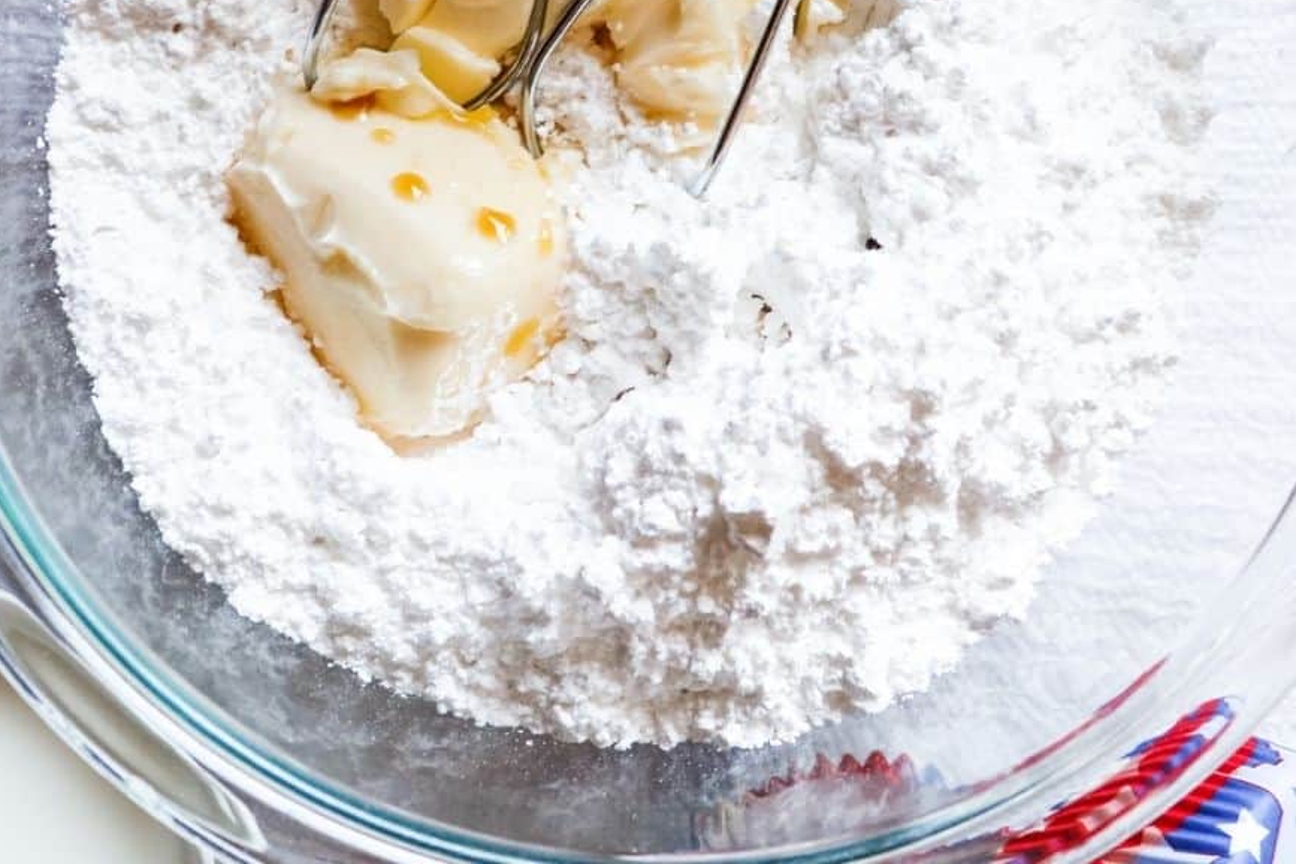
Input: How far off is the point at 410,0 from whoever took this picture (cm)?
Output: Close to 39.6 centimeters.
Input: Range to the point at 532,688 (cm)?
Output: 37.1 centimeters from the camera.
Input: Using depth, how far is the stick of butter @ 402,241 from the point at 410,0 (cm)?
Output: 4.2 centimeters
